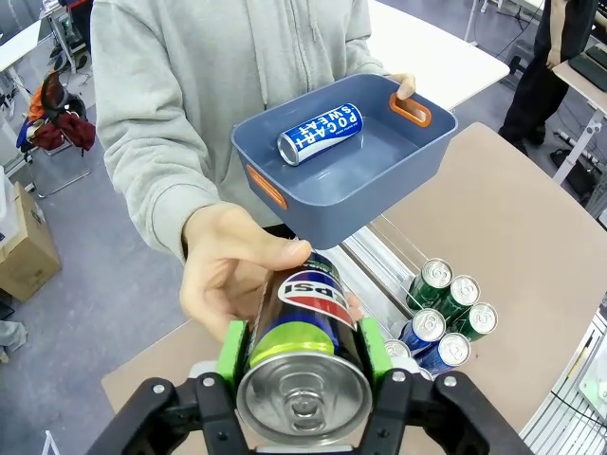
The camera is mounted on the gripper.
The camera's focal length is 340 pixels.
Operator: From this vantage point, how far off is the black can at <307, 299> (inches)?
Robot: about 5.3 inches
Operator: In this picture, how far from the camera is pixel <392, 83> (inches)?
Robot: about 19.6 inches
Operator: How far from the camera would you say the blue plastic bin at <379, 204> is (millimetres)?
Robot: about 424 millimetres
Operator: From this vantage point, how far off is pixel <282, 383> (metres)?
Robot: about 0.104 metres
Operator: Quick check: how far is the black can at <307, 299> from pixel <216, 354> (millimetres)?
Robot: about 529 millimetres
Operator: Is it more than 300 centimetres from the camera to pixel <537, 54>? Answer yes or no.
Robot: no
